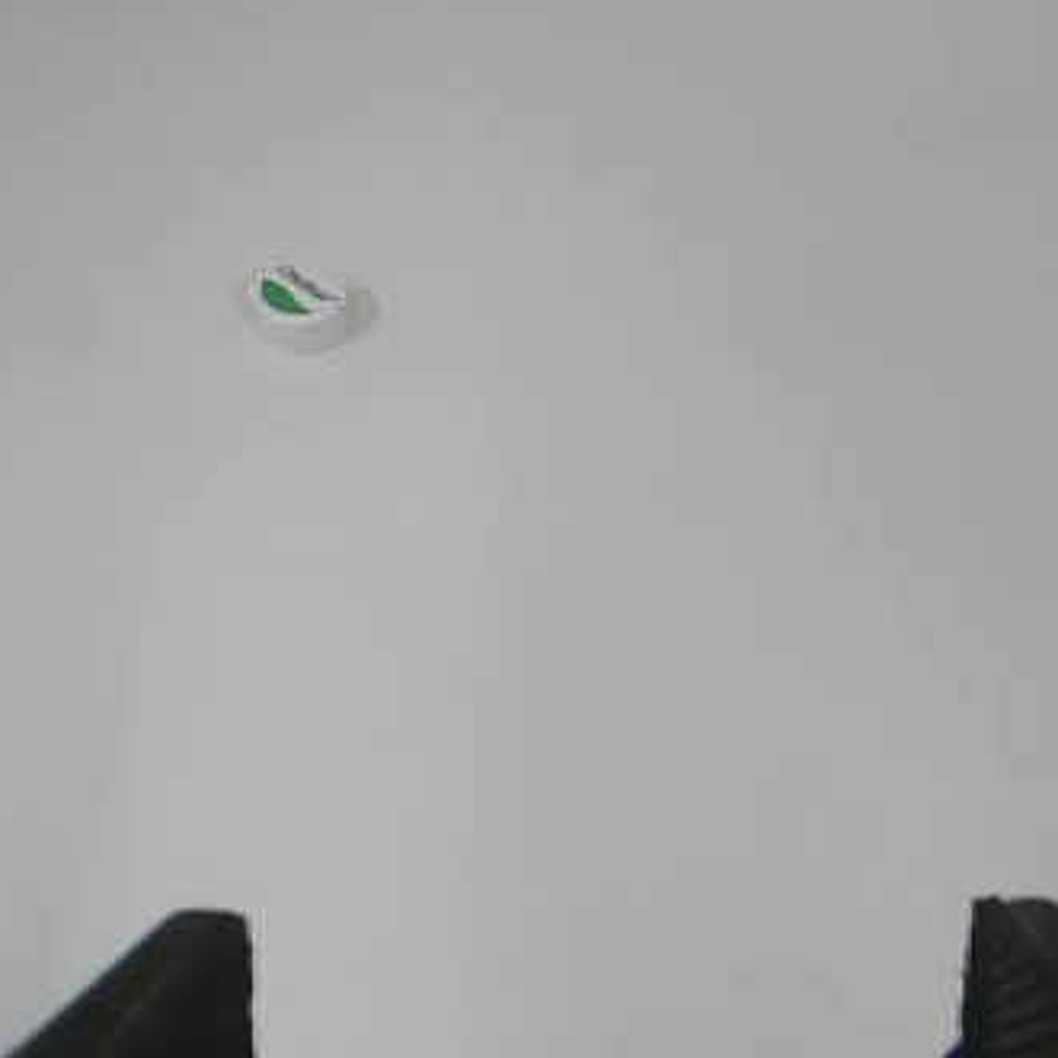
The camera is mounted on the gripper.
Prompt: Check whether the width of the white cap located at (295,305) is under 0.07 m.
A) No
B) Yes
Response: B)

